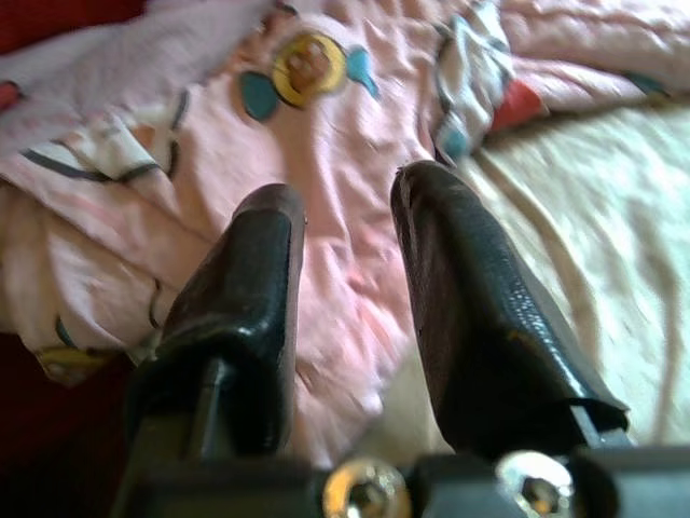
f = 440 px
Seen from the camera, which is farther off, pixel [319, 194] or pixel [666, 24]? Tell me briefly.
Pixel [666, 24], I'd say.
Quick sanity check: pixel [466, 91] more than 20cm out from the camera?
yes
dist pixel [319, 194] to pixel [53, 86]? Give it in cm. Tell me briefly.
About 31.4cm apart.
